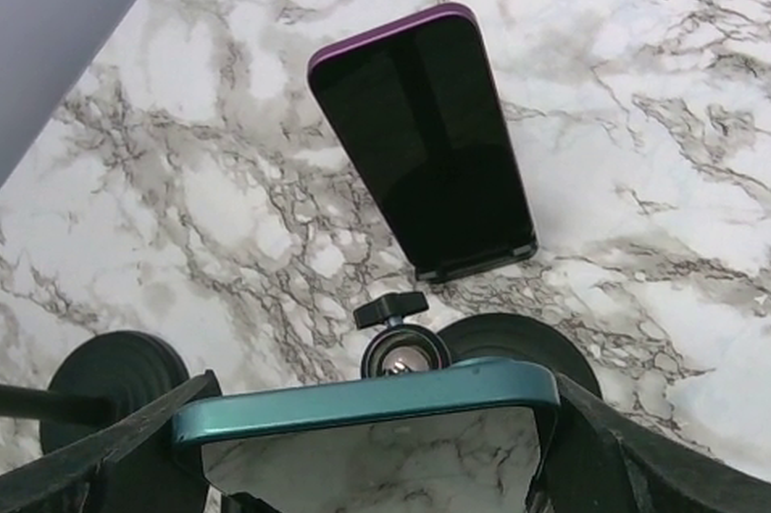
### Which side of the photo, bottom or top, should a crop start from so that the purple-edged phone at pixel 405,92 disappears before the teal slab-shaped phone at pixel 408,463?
Top

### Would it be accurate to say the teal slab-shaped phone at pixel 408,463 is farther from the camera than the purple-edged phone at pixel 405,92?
No

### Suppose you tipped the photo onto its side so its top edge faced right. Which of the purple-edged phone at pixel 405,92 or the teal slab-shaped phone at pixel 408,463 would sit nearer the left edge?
The teal slab-shaped phone

